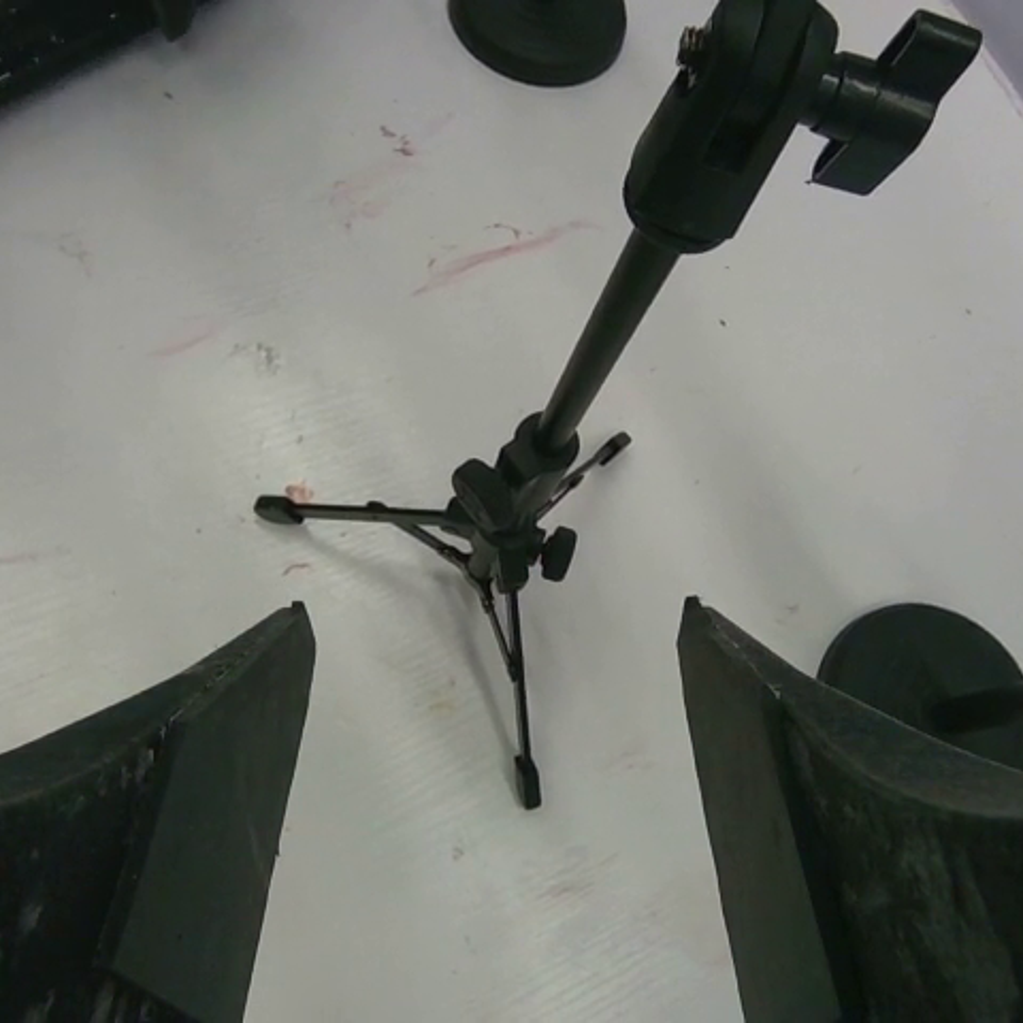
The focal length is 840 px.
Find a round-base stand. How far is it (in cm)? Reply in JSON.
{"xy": [531, 41], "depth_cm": 48.8}
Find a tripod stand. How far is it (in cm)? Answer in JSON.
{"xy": [764, 73], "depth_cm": 12.2}
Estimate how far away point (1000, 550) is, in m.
0.454
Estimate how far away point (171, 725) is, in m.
0.091
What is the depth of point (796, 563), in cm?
42.8
